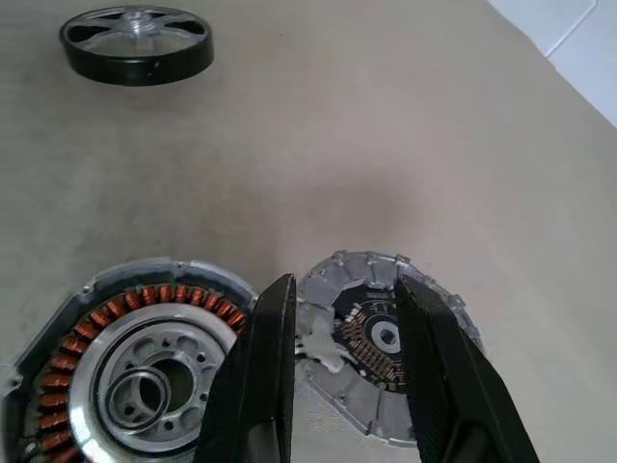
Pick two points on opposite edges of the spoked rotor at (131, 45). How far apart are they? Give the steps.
True size: about 8.0 cm
Opposite edges: (64, 50), (212, 41)
Size in pixels = sqrt((212 - 64)^2 + (50 - 41)^2) = 148 px
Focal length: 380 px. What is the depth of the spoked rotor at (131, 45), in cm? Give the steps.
Depth = focal length * true size / size in pixels = 380 * 8.0 / 148 = 20.5 cm
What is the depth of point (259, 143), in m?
0.238
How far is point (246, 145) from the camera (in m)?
0.233
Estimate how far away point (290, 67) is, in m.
0.299
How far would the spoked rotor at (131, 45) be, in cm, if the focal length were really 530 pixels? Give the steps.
Depth = focal length * true size / size in pixels = 530 * 8.0 / 148 = 28.6 cm
